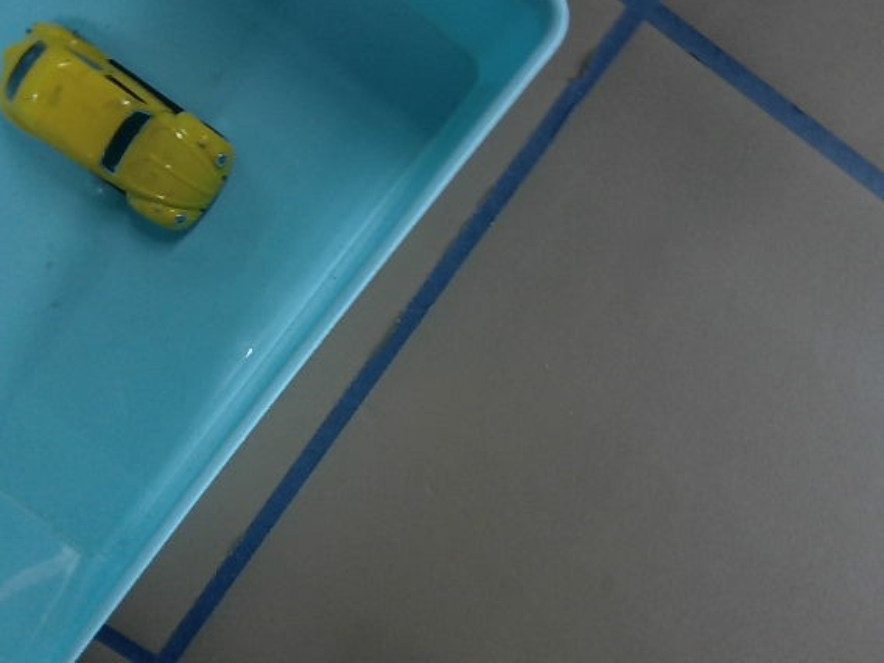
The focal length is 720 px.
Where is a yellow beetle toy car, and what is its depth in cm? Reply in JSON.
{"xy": [63, 91], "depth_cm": 29.4}
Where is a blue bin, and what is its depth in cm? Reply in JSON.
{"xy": [86, 358], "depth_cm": 34.5}
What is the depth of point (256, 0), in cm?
33.0
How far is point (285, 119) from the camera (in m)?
0.336
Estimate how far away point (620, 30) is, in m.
0.337
